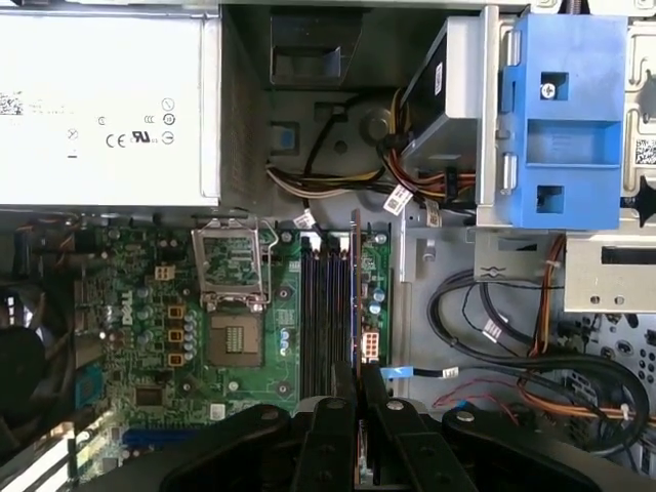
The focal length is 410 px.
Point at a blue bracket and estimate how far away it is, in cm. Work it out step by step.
Location: (564, 91)
Edge pixels: (505, 120), (622, 123)
Apparent size = √((622 - 505)² + (123 - 120)²) = 117 px
Actual size ≈ 4.3 cm
Distance = focal length × actual size / apparent size = 410 × 4.3 / 117 = 15.1 cm
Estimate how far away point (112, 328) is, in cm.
31.4
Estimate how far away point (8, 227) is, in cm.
23.7
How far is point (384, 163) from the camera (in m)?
0.260
